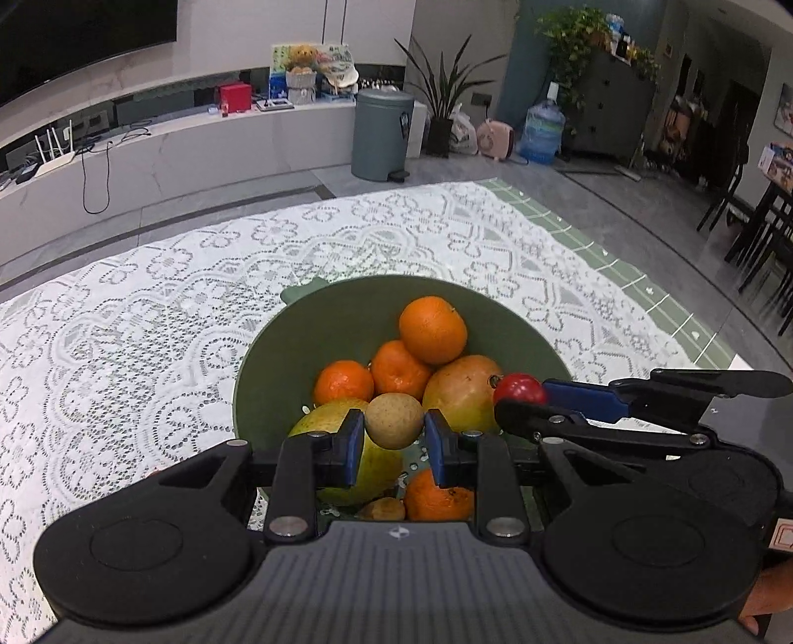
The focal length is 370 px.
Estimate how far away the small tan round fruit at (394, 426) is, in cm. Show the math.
Real span: about 2.4 cm
Endpoints: (394, 393), (394, 450)
Span in pixels = 450 - 393 = 57 px
Depth = focal length * real span / span in pixels = 370 * 2.4 / 57 = 15.6 cm
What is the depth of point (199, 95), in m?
1.295
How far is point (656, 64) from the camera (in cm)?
207.0
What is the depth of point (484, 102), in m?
2.062
